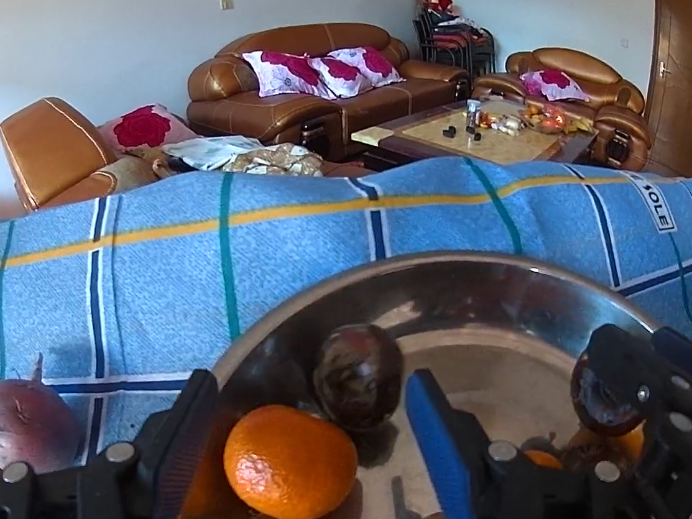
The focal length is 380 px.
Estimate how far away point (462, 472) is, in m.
0.069
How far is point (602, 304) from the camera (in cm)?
15.1
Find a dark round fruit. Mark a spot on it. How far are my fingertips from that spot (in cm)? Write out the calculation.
Where the fingertips would meet: pixel (309, 380), depth ≈ 13.1 cm
Dark round fruit: pixel (360, 365), depth ≈ 14.2 cm
Ahead = object depth − fingertip depth = 14.2 − 13.1 = 1.1 cm
Right of the fingertips ≈ 2.0 cm
Down from the fingertips ≈ -0.3 cm
Total distance = √(ahead² + right² + down²) = √(1.1² + 2.0² + (-0.3)²) = 2.3 cm
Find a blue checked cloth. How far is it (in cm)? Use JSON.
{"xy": [133, 291], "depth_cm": 18.6}
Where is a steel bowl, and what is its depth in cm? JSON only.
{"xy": [502, 328], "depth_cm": 18.0}
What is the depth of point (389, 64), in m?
2.571
